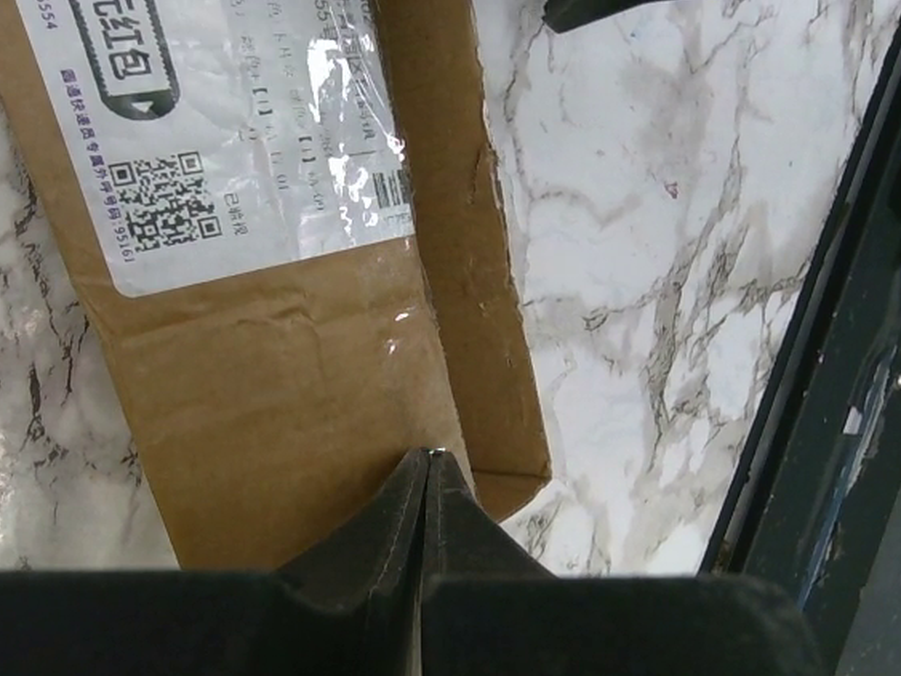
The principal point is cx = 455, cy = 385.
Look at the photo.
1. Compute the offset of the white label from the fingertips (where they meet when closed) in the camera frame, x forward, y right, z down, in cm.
[-3.1, -3.7, -6.9]
